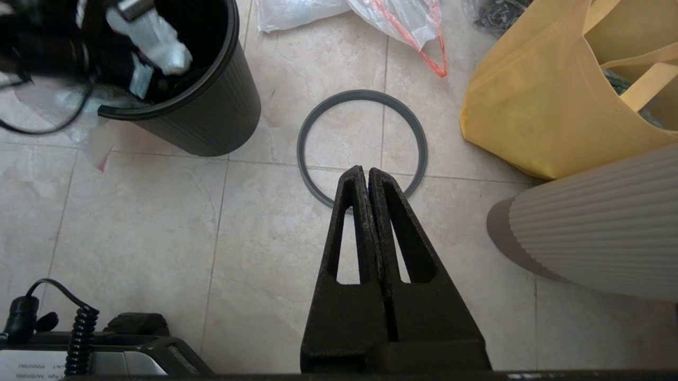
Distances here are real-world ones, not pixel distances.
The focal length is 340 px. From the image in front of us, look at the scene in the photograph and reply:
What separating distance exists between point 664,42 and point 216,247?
0.742 meters

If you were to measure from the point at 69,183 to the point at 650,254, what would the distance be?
0.919 m

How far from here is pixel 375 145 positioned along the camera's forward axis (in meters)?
0.681

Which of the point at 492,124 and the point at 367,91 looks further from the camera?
the point at 367,91

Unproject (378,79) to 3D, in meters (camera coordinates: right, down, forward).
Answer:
(0.079, -0.235, 0.703)

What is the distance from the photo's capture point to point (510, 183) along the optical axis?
2.195ft

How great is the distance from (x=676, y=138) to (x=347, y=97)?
501 mm

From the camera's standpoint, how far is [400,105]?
0.688 m

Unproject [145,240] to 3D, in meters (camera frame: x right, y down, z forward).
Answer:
(-0.377, 0.094, 0.644)

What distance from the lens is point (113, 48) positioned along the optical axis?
398 millimetres

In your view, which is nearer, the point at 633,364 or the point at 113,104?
the point at 113,104

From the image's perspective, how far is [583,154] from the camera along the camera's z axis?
0.451 metres

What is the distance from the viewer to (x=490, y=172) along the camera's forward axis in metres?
0.673

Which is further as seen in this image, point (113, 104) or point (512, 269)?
point (512, 269)

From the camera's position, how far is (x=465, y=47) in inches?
28.04

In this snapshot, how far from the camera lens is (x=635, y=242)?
354mm

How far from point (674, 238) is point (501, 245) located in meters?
0.320

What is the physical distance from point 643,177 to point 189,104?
519 millimetres

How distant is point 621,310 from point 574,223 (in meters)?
0.358

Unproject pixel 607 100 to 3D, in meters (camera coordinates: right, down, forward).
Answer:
(0.289, -0.099, 0.360)

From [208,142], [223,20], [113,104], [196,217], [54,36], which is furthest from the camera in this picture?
[196,217]

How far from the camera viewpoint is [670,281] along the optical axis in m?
0.355

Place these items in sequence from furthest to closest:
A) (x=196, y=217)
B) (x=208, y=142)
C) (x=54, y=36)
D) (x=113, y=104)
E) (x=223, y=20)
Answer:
(x=196, y=217) > (x=208, y=142) > (x=223, y=20) > (x=113, y=104) > (x=54, y=36)
